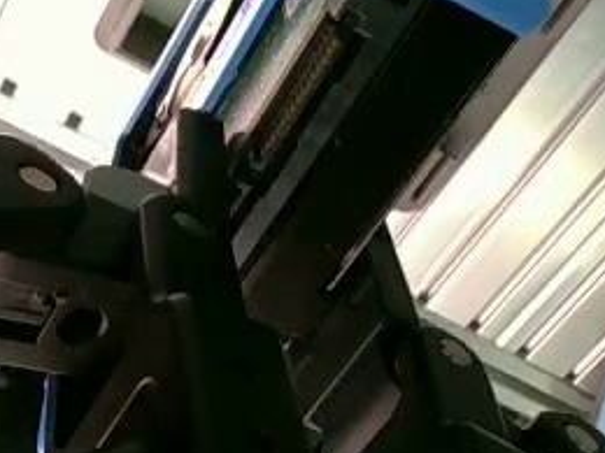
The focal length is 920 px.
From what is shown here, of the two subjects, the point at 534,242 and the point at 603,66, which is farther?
the point at 534,242

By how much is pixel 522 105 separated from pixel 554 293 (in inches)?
5.09

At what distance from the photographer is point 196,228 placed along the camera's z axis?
4.53 inches

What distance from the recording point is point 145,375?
98 mm

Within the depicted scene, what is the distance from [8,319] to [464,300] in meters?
0.50

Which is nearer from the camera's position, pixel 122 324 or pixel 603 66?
pixel 122 324

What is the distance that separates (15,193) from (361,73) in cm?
5.0

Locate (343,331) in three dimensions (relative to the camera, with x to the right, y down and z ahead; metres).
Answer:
(0.006, 0.016, 0.139)

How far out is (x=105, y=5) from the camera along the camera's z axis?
0.47 metres

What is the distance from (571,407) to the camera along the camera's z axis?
0.63m

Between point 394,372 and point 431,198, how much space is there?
16.58 inches

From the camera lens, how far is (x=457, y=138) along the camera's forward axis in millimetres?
519

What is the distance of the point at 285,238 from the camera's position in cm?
13.5

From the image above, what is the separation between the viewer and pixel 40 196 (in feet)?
0.35

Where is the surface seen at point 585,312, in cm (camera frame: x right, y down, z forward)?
(17.5, 5.4, 59.2)

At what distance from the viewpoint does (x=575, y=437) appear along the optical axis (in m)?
0.12

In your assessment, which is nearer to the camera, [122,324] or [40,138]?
[122,324]

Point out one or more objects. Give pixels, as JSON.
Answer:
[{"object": "disk", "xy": [333, 3]}]
